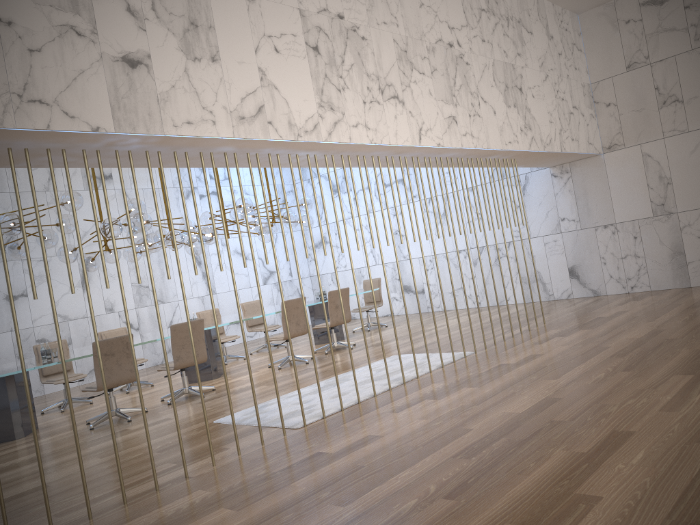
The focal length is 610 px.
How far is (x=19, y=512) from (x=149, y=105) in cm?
306

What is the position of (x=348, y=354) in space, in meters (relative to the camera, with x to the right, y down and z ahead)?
(-0.03, 1.41, 9.32)

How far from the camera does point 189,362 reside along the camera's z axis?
7807 mm

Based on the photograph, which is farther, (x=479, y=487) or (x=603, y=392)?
(x=603, y=392)

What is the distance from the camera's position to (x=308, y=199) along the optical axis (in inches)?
435

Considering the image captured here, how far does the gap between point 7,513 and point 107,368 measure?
9.02 feet

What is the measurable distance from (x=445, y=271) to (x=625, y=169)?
13.9 ft

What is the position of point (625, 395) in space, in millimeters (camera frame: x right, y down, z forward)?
(2074, 1002, 4569)

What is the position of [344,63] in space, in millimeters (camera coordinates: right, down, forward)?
(-50, -1960, 5963)

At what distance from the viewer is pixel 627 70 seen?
10265mm

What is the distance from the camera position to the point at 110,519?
387cm

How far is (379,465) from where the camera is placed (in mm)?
3973

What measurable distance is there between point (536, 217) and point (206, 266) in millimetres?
8369

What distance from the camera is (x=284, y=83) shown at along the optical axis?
533 centimetres

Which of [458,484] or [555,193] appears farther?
[555,193]

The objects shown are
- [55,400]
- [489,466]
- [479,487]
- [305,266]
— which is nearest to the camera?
[479,487]

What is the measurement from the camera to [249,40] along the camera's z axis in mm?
5111

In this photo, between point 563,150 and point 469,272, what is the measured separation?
3.96m

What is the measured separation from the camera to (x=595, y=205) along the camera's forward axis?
10884 millimetres

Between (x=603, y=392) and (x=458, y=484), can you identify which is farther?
(x=603, y=392)

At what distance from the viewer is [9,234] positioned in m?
7.17

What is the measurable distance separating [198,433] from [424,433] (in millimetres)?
2434

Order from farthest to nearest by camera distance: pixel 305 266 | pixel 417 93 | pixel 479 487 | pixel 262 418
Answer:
pixel 305 266 > pixel 417 93 > pixel 262 418 > pixel 479 487
